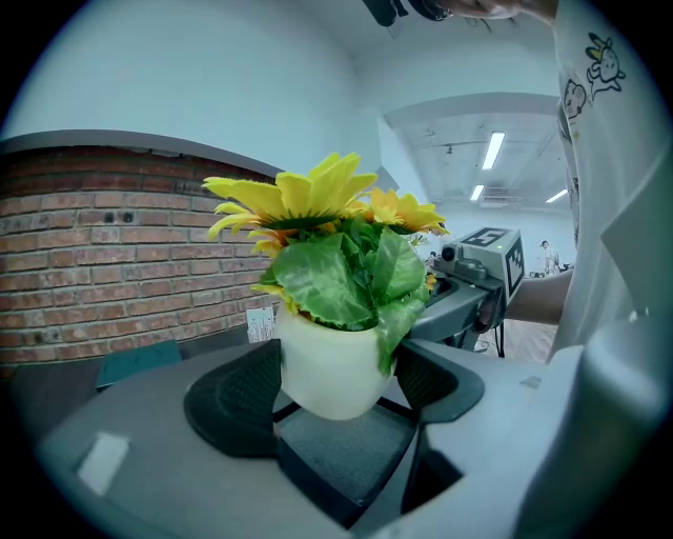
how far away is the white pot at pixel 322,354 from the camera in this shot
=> Around 0.064 m.
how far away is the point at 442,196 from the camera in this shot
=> Around 4.374 m.
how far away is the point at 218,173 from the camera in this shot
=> Around 0.472 m.
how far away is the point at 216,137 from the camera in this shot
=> Around 0.345 m.
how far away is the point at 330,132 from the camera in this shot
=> Around 0.765 m.
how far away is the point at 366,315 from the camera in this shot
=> Around 0.067 m.
